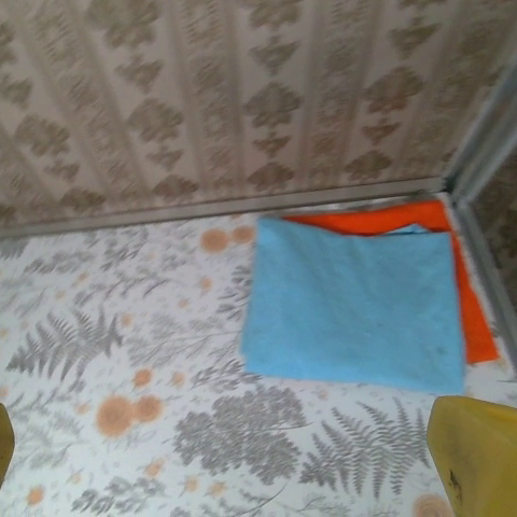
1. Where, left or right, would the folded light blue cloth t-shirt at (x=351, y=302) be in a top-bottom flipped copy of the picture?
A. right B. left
A. right
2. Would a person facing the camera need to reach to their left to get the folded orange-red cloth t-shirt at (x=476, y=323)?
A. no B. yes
B. yes
